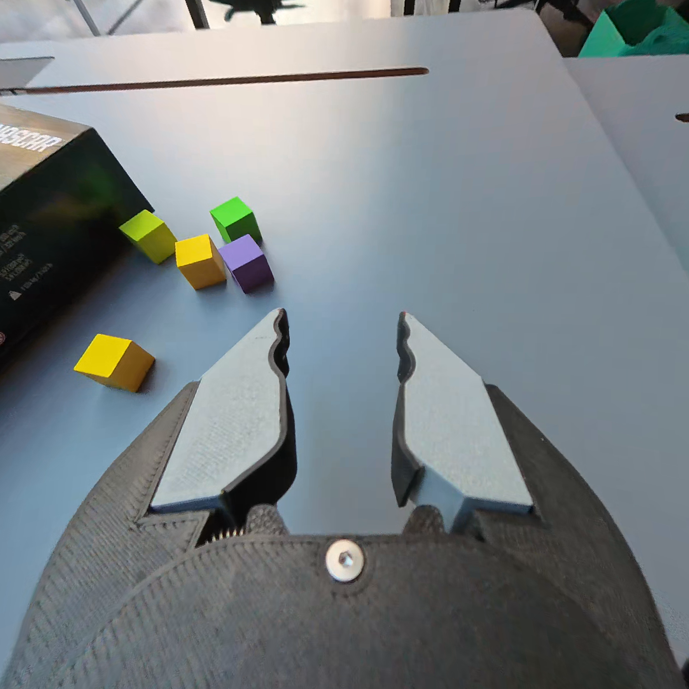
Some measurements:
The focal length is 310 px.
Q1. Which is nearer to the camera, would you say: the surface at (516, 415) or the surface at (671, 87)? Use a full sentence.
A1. The surface at (516, 415) and the surface at (671, 87) differ in depth, and the closer of them is the surface at (516, 415).

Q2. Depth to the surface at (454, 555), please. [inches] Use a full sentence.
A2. In camera coordinates, the surface at (454, 555) has a depth of 2.0 inches.

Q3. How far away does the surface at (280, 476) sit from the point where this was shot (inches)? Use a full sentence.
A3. The z-distance from the camera to the surface at (280, 476) is 2.8 inches.

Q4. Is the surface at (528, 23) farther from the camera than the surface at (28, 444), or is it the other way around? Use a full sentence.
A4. Between the surface at (528, 23) and the surface at (28, 444), the object deeper in the scene is the surface at (528, 23).

